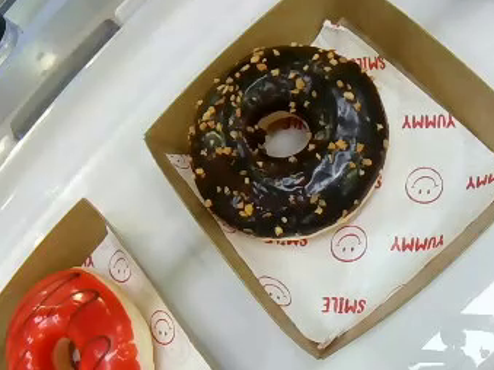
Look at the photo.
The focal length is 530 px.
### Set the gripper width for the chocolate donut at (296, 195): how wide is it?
9.0 cm.

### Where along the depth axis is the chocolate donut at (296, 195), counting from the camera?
22.3 cm.

